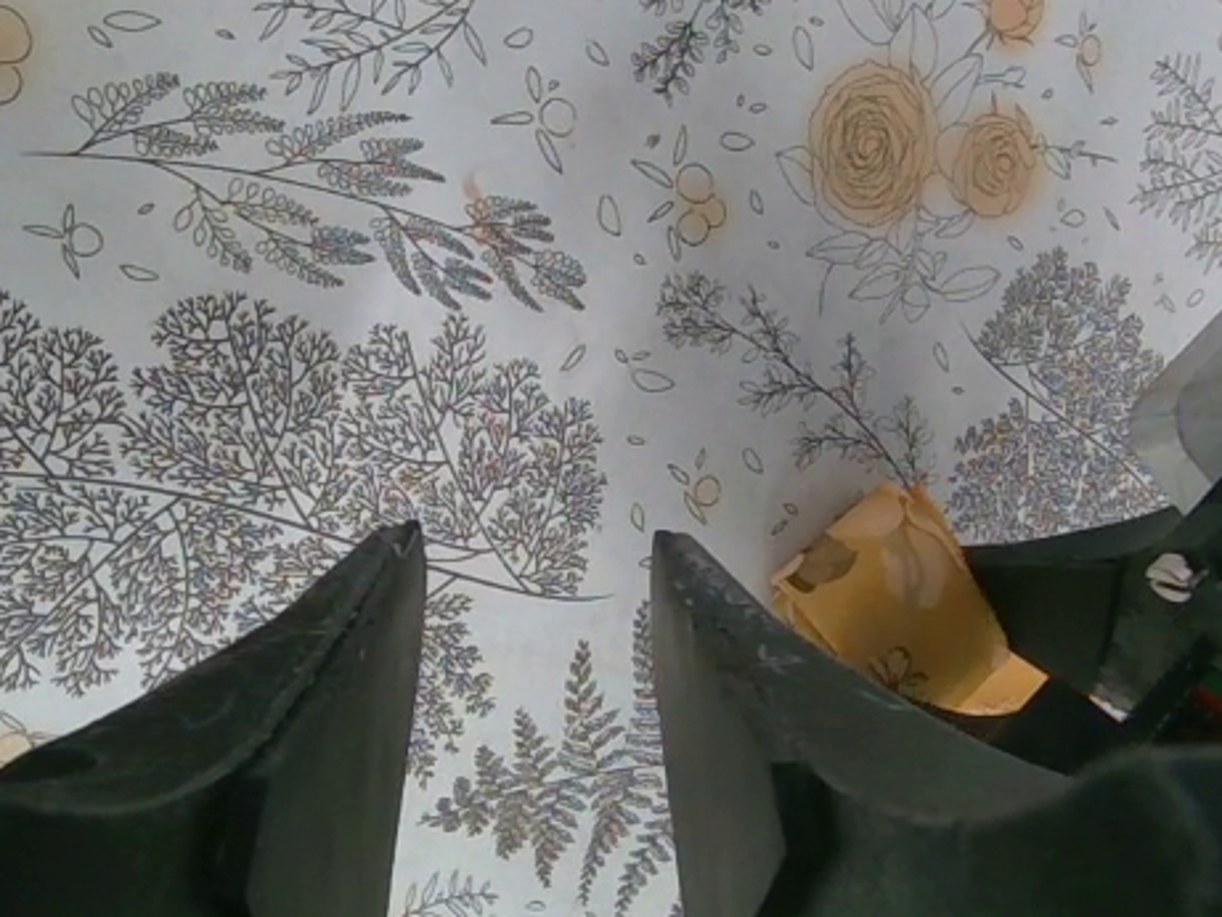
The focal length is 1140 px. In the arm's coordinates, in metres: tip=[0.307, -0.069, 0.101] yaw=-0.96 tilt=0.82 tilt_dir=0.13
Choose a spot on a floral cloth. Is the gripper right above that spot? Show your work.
Floral cloth: pixel (629, 147)
Going straight down, the gripper lands at: (333, 431)
Error right in the image ≈ 0.066 m
Error up in the image ≈ 0.058 m
Image right, in the arm's axes = (cos(yaw), sin(yaw)) = (cos(-0.96), sin(-0.96)) = (0.574, -0.819)
Image up, in the arm's axes = (-sin(yaw), cos(yaw)) = (0.819, 0.574)
Move = error right * image right + error up * image up = 0.066 * (0.574, -0.819) + 0.058 * (0.819, 0.574) = (0.085, -0.021) m
Target = tip + move = (0.307, -0.069) + (0.085, -0.021) = (0.392, -0.090) m
Length of the move = sqrt(0.085^2 + (-0.021)^2) = 0.088 m
Lined up (within 0.02 m)? 0.088 >= 0.02, so no
